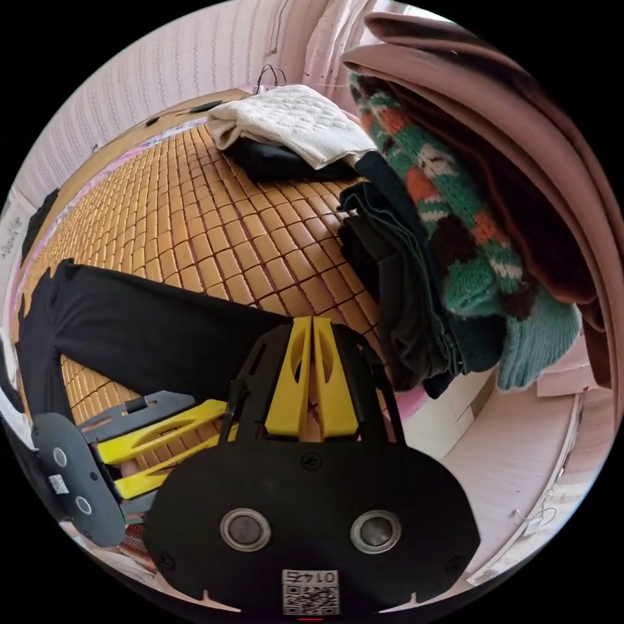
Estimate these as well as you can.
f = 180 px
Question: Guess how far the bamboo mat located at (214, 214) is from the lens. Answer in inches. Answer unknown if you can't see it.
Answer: Approximately 8.3 inches

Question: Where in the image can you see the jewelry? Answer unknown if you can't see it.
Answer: unknown

